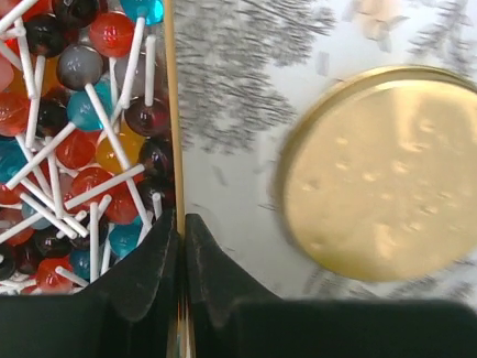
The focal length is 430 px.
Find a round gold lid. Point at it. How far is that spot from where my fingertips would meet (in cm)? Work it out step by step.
Where the fingertips would meet: at (183, 219), depth ≈ 14.9 cm
Round gold lid: at (399, 171), depth ≈ 15.3 cm
Ahead = object depth - fingertip depth = 15.3 - 14.9 = 0.4 cm
Right of the fingertips ≈ 7.7 cm
Down from the fingertips ≈ -1.6 cm
Straight-line distance = sqrt(ahead^2 + right^2 + down^2) = sqrt(0.4^2 + 7.7^2 + (-1.6)^2) = 7.9 cm
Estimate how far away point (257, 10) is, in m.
0.140
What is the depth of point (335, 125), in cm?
14.7
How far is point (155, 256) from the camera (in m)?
0.099
